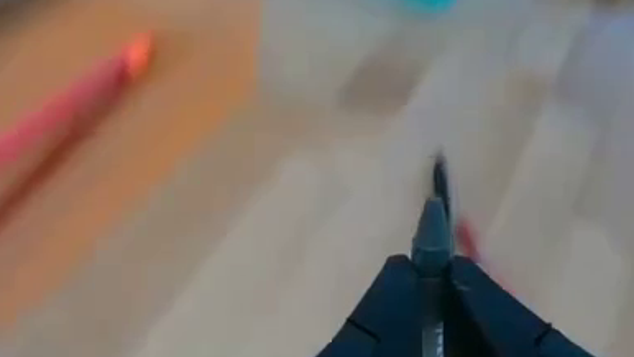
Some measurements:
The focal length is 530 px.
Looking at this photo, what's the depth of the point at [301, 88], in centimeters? 41 centimeters
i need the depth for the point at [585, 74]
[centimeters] 43 centimeters
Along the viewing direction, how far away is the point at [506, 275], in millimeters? 320 millimeters
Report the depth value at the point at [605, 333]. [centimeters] 30 centimeters
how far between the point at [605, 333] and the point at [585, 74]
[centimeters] 23 centimeters
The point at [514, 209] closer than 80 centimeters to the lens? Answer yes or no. Yes
